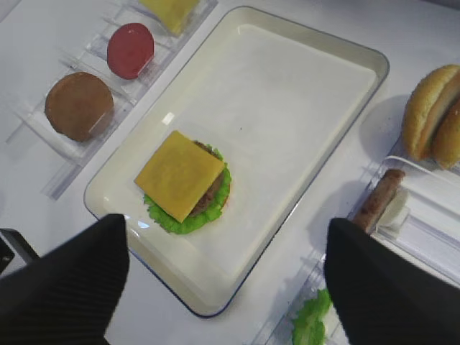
**Question:** From the camera's view, to catch the cheese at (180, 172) before it topples sideways into the brown patty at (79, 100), put the support on its left or right side?
**Answer:** Left.

**Question:** Which half of a non-mirrored copy of this photo contains the brown patty, left or right?
**Answer:** Left.

**Question:** Would nudging the lettuce leaf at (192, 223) a little to the right in the camera's view make the gap between the lettuce leaf and the gripper smaller or larger?
**Answer:** Smaller.

